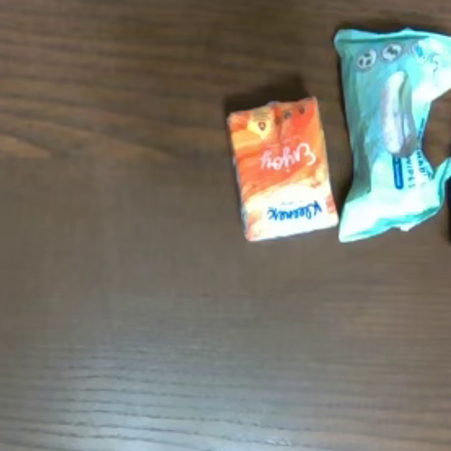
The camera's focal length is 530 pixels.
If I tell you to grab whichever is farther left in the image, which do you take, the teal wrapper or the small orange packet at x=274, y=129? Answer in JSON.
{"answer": "the small orange packet"}
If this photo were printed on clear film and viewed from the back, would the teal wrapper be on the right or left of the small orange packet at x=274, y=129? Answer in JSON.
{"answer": "left"}
